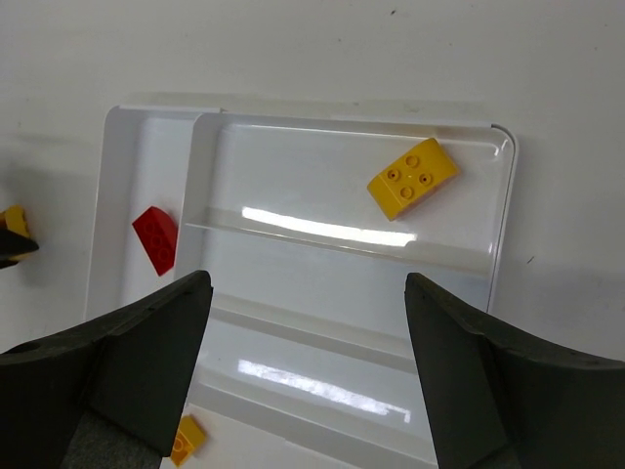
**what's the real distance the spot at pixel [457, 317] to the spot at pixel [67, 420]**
About 8.6 centimetres.

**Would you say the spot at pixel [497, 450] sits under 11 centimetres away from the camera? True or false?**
true

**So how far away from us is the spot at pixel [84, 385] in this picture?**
7.2 centimetres or so.

